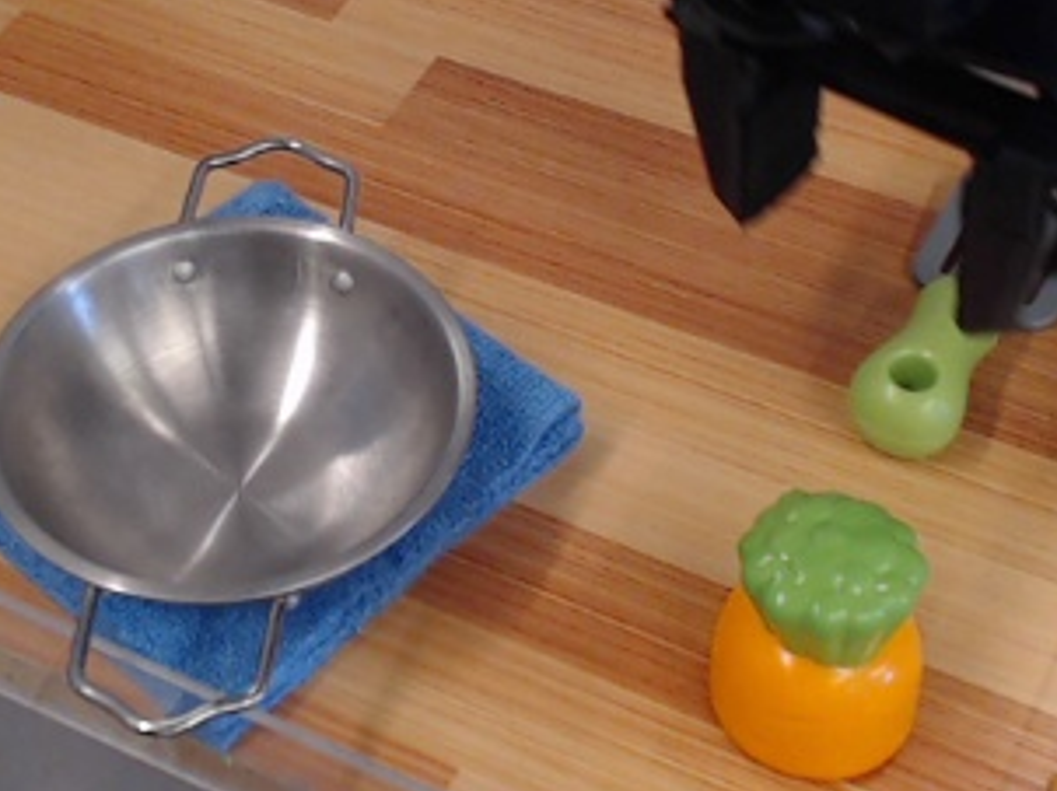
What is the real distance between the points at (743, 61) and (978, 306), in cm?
6.3
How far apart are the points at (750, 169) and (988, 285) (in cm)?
5.7
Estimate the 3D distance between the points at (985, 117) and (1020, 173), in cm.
1.6
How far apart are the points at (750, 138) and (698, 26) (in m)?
0.030
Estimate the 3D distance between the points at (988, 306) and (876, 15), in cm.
6.2
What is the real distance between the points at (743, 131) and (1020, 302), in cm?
6.3
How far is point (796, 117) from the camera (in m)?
0.432
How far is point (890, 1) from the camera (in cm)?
36.8
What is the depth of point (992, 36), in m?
0.366
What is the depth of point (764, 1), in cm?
40.9
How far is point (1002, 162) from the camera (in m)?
0.370
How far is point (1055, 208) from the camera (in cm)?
36.8
